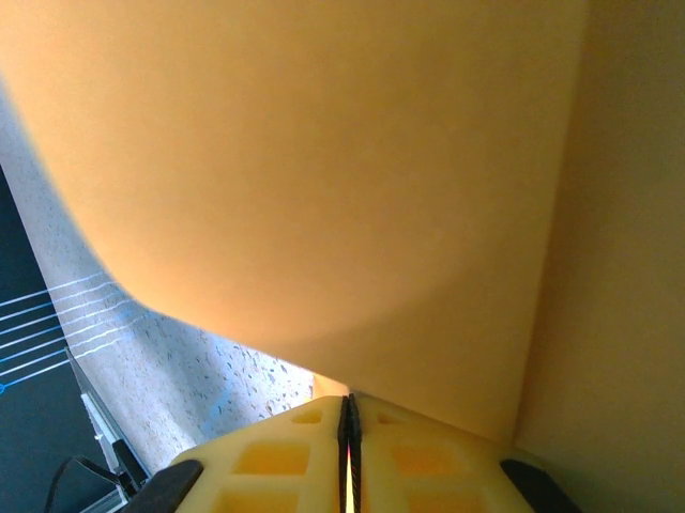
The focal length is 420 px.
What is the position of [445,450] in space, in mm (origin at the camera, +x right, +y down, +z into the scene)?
(16, 31, 67)

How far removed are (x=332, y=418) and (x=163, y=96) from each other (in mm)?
99

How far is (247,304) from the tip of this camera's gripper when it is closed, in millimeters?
45

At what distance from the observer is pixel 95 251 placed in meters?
0.242

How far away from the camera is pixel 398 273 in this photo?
74 mm

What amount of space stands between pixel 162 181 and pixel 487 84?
0.114 meters

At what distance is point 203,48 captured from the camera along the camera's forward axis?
97 mm

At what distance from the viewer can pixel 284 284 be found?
10.2cm

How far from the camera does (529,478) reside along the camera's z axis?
0.058 m

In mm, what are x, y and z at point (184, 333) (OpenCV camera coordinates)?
(-65, 30, 170)

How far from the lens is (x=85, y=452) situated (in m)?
0.655

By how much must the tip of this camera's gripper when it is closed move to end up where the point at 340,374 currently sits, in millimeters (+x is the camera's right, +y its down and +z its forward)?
(-2, -8, 3)

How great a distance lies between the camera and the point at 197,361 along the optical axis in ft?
0.555

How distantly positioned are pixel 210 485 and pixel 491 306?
0.047m

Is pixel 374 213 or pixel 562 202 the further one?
pixel 374 213

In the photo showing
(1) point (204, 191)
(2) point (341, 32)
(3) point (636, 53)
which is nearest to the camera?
(3) point (636, 53)

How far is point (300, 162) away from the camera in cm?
8.4

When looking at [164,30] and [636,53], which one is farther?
[164,30]

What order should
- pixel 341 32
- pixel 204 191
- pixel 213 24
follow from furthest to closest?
1. pixel 204 191
2. pixel 213 24
3. pixel 341 32

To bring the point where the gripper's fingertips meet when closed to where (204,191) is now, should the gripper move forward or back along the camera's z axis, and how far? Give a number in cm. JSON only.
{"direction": "forward", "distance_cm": 2.4}

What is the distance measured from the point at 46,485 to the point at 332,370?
2.500 ft

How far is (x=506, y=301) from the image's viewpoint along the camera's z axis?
0.201ft

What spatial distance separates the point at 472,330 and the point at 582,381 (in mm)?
17

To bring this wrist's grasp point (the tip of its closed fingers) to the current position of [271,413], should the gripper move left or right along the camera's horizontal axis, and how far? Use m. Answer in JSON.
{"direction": "left", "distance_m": 0.024}

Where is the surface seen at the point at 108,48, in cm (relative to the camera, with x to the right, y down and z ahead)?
(-7.7, -6.9, 13.5)

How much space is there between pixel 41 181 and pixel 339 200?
0.311 meters

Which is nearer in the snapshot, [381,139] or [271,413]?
[381,139]
